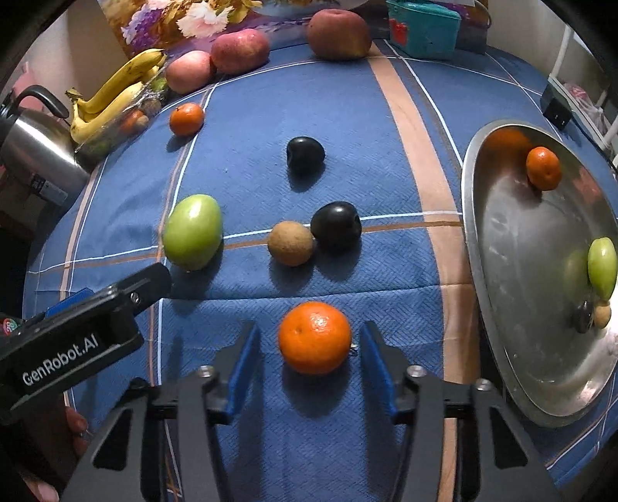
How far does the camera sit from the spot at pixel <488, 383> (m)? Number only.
0.061
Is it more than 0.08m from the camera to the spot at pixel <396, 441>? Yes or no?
Yes.
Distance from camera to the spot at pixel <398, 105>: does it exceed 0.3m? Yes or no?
No.
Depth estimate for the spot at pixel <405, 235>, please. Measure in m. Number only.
0.134
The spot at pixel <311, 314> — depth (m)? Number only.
0.108
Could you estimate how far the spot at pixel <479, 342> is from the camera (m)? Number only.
0.109
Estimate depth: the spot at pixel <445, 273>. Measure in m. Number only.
0.123
